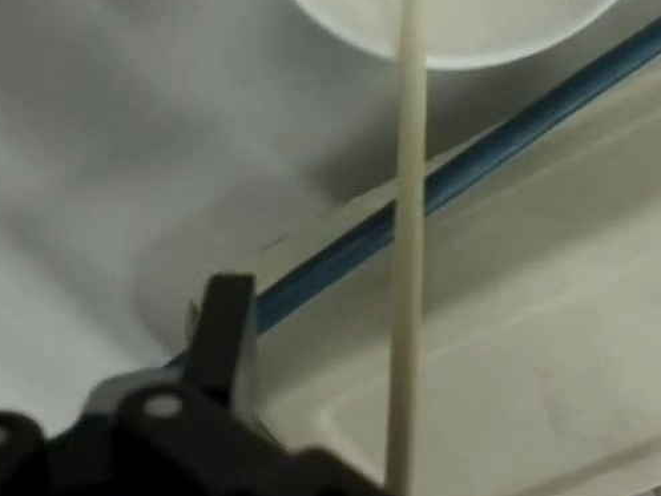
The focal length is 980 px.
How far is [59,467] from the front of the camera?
4.43 inches

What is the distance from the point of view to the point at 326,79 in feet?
1.067

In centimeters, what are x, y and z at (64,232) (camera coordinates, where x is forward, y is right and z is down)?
(36.0, -9.8, -0.6)

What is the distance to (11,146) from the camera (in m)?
0.341

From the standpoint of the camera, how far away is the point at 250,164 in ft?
1.126

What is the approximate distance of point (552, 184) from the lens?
28.1 cm

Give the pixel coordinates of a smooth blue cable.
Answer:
(600,77)

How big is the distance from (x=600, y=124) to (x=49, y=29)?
17.8 cm

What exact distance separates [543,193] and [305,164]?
0.309ft

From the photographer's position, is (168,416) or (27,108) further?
(27,108)

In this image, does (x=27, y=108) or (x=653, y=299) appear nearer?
(x=653, y=299)

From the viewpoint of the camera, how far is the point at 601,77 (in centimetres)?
24.9

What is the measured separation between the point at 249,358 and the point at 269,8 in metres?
0.191

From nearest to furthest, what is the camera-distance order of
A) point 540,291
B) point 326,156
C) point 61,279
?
1. point 540,291
2. point 326,156
3. point 61,279

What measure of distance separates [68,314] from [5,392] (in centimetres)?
5.1

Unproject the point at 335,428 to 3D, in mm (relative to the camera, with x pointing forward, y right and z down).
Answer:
(311, 2, 57)

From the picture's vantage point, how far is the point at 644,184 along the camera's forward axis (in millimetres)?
271

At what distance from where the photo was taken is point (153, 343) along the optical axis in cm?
38.8
